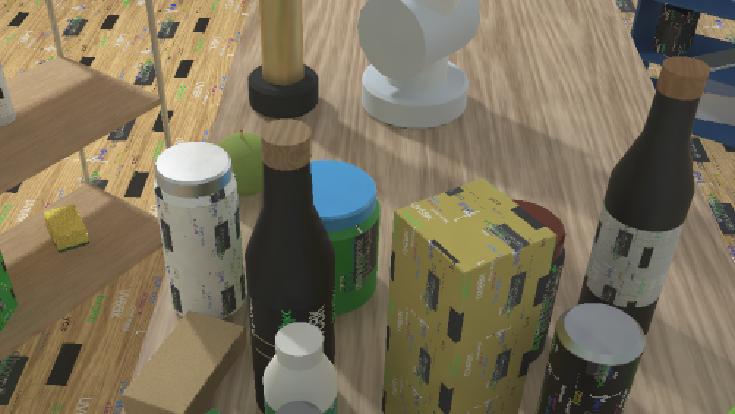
[request] how far is it the bottle @ 647,199 to the box @ 461,321
(in centimetres) Digits only.
[reply] 19.9
[request] how far is it the point at 142,324 to the point at 397,332
(in centimetres) Digits only.
[reply] 113.6
[request] how far is it the point at 398,142 to the point at 677,101
(in centimetres) Digits only.
[reply] 39.0
[request] how far is it the point at 470,179 to the point at 365,334
(in centimetres) Digits only.
[reply] 25.1
[request] How much distance separates the camera from the box @ 461,321 (centimetres)? Digits only.
[reply] 50.7
[request] Is the bottle @ 647,199 at less than 40 cm from the camera?
[reply] No
